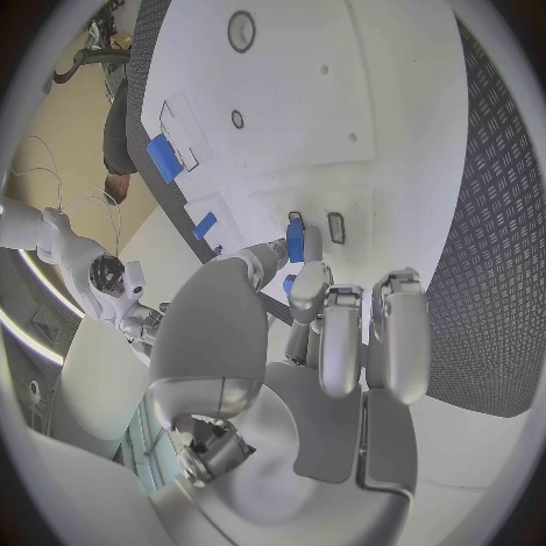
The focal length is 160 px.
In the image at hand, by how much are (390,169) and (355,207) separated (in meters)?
0.03

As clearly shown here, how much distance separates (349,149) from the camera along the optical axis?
6.7cm

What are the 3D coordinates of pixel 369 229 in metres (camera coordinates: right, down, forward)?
(0.062, -0.022, 0.090)

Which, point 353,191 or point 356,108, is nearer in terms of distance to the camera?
point 356,108

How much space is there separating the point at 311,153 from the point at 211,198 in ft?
0.49

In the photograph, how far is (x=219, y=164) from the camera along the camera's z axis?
14.1cm

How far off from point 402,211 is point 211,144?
0.533 feet

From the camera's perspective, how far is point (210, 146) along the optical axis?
0.430 ft

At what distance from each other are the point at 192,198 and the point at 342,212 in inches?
9.50

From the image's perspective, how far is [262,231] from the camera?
0.549 ft

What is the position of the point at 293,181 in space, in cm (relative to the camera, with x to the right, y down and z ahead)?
(1.4, -5.2, 10.3)

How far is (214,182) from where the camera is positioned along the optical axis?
0.546 feet

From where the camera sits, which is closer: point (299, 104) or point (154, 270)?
point (299, 104)

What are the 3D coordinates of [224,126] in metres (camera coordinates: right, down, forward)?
(-0.041, -0.096, 0.105)

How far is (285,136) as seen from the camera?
0.275 feet

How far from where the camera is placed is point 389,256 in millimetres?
92

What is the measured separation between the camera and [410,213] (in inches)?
2.61

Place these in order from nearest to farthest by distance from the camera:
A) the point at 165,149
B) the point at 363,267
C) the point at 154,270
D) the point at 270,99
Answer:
the point at 270,99
the point at 363,267
the point at 165,149
the point at 154,270

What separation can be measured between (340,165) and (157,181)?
0.43 metres

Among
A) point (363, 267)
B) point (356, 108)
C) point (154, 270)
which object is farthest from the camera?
point (154, 270)

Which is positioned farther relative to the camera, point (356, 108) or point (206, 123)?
point (206, 123)

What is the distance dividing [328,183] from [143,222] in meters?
1.49

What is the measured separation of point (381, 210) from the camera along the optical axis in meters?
0.08
